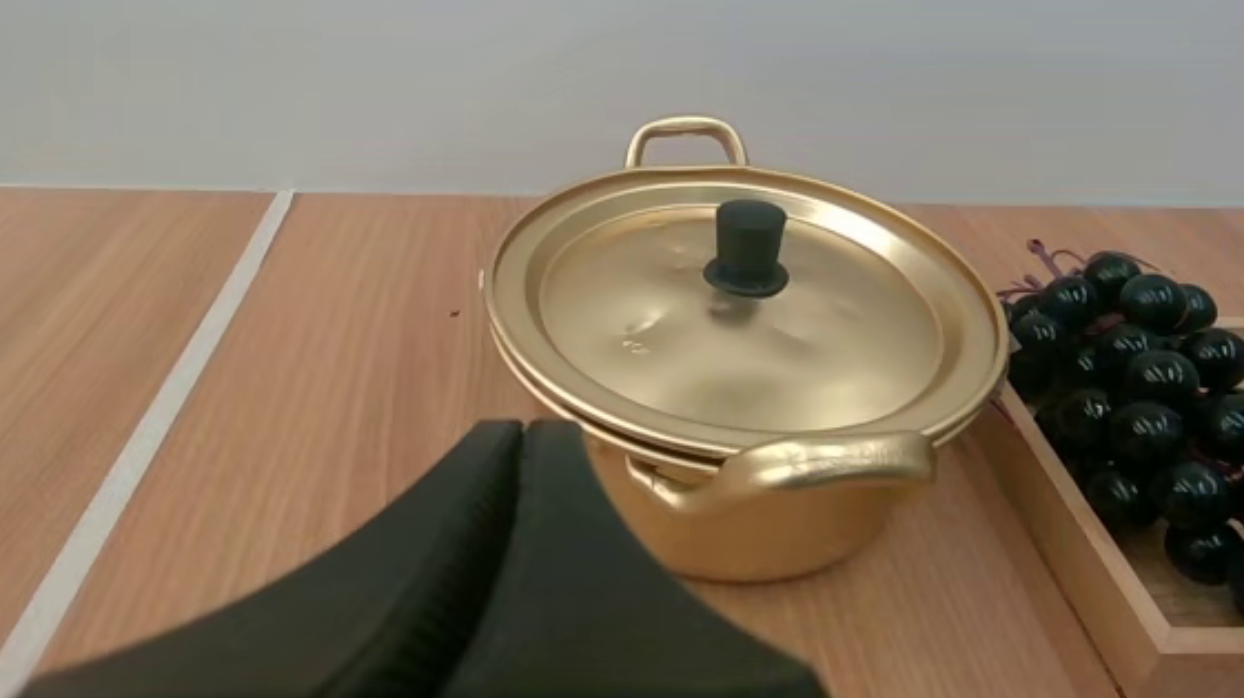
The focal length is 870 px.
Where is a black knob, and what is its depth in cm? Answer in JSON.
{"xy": [746, 247], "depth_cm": 27.2}
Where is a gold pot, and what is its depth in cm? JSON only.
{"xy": [750, 404], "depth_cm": 23.9}
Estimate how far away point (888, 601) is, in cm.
26.8
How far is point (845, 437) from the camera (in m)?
0.200
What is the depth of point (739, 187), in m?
0.349
